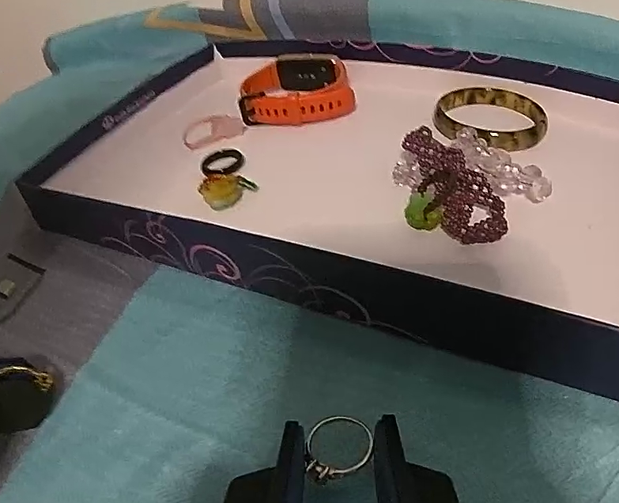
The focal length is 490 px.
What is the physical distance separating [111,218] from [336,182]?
0.331 feet

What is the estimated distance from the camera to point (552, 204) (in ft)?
0.625

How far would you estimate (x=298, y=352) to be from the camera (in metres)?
0.156

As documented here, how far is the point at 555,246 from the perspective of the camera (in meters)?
0.172

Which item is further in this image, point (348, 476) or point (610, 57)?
point (610, 57)

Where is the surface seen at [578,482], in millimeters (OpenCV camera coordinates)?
(73, 61, 106)

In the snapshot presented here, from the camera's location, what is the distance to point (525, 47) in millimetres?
305

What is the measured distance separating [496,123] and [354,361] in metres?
0.166

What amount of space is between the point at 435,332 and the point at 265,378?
0.182 feet

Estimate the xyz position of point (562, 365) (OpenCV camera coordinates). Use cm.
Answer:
(7.3, 3.1, 12.3)

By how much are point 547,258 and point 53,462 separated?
19.3 centimetres

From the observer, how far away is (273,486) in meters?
0.087

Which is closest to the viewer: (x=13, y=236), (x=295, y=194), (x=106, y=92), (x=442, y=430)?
(x=442, y=430)

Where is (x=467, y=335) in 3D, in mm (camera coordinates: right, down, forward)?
(46, 24, 135)

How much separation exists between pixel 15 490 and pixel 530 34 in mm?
389

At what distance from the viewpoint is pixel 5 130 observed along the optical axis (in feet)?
1.289

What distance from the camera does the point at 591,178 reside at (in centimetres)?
20.1

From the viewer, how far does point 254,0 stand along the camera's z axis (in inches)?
15.31

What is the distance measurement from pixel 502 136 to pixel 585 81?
73 mm

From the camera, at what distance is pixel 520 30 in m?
0.301

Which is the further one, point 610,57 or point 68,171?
point 610,57

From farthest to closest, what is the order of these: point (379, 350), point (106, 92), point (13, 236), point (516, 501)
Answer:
1. point (106, 92)
2. point (13, 236)
3. point (379, 350)
4. point (516, 501)
